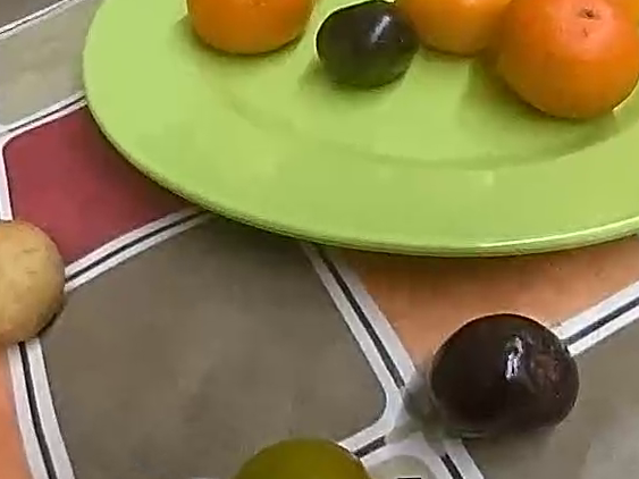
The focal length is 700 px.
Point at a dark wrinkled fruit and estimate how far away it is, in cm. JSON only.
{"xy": [505, 376], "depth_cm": 12.2}
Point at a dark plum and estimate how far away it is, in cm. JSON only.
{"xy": [366, 47], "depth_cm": 18.3}
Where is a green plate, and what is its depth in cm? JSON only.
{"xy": [409, 188], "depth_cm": 15.8}
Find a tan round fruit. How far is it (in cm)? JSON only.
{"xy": [8, 282], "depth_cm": 14.8}
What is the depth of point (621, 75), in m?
0.161
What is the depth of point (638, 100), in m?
0.180
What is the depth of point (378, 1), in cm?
18.6
